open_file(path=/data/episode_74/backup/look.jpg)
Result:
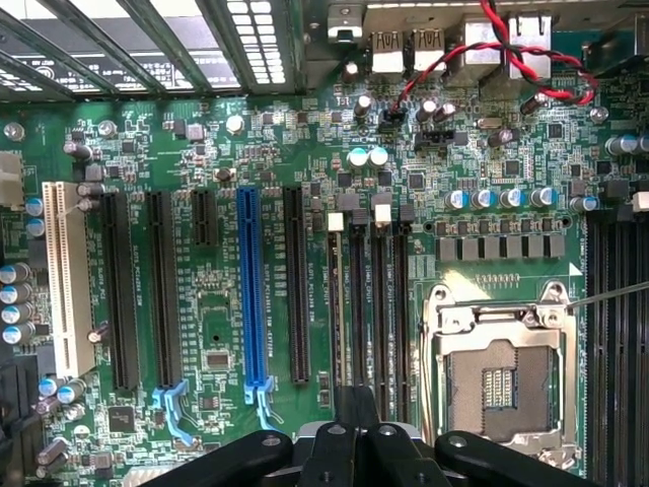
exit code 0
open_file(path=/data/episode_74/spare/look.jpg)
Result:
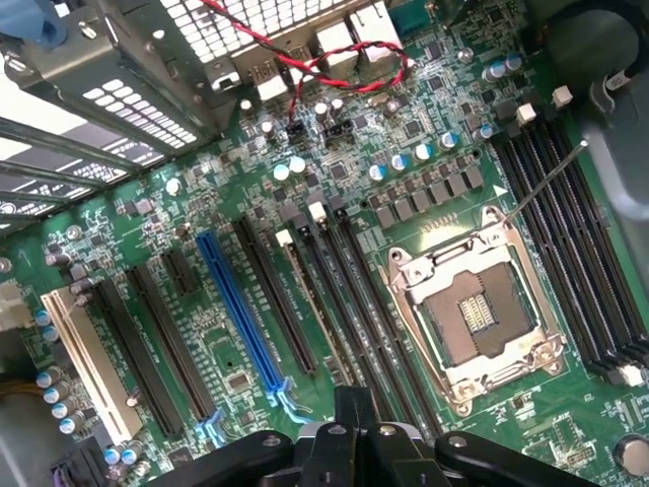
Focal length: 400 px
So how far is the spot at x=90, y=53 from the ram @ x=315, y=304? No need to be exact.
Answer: 6 inches
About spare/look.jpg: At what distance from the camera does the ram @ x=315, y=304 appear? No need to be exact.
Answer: 8 inches
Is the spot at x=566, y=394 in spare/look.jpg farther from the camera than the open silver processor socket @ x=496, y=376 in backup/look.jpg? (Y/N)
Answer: Y
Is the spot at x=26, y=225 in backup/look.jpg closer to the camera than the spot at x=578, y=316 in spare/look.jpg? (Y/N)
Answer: Y
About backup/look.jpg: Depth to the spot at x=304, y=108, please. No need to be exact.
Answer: 7 inches
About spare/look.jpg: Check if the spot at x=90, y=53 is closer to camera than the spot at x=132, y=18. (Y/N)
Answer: Y
